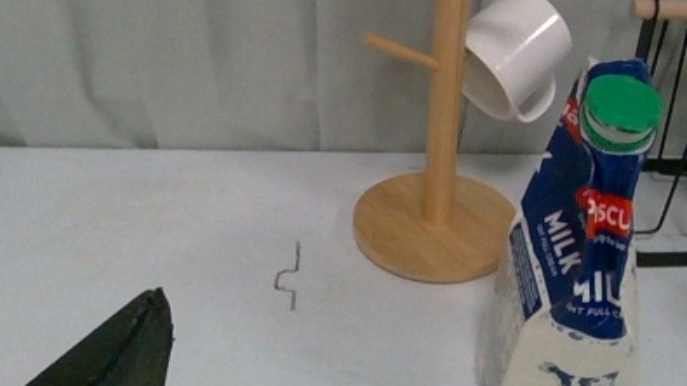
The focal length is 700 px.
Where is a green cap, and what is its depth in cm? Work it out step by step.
Pixel: (620, 113)
Endpoints: (581, 113), (660, 113)
Apparent size = 660 - 581 = 79 px
True size ~ 2.9 cm
Depth = focal length * true size / apparent size = 700 * 2.9 / 79 = 25.7 cm
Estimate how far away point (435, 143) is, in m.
0.479
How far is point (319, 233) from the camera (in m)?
0.525
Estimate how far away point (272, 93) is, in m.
0.574
